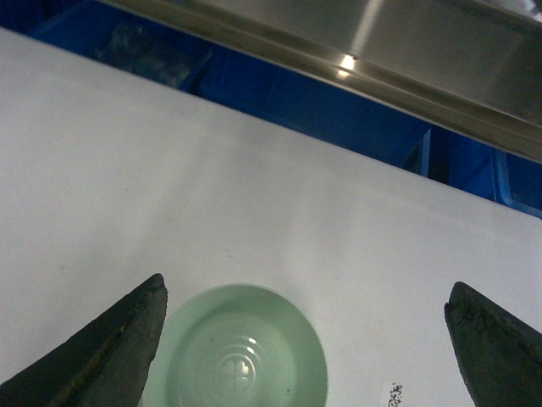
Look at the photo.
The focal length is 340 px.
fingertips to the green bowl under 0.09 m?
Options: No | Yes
No
